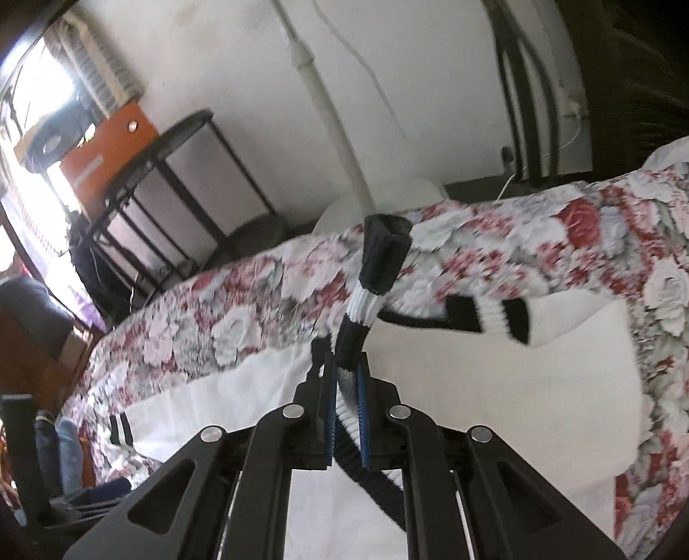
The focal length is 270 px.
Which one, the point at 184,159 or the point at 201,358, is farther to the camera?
the point at 184,159

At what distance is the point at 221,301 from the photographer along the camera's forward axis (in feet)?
1.290

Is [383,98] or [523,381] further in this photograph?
[383,98]

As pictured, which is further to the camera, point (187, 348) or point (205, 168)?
point (205, 168)

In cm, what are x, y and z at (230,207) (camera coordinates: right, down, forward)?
(-39.1, -28.5, 80.1)

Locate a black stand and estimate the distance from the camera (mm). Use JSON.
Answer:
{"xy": [172, 172], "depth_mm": 433}

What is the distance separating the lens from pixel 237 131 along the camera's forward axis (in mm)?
629

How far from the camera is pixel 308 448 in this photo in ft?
0.221

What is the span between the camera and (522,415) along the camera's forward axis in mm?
157

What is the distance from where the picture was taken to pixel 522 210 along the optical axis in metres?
0.254

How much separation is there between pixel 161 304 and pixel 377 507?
552 millimetres

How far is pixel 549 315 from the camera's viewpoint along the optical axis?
0.184 m

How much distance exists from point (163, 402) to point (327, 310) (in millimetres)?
313

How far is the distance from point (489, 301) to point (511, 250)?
0.263 ft

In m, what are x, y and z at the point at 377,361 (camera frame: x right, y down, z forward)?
(0.028, 0.063, 0.235)

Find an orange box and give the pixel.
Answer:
(107, 142)

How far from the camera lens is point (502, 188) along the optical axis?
0.561 metres

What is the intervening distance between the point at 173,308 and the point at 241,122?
553mm

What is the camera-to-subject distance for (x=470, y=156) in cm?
59.4
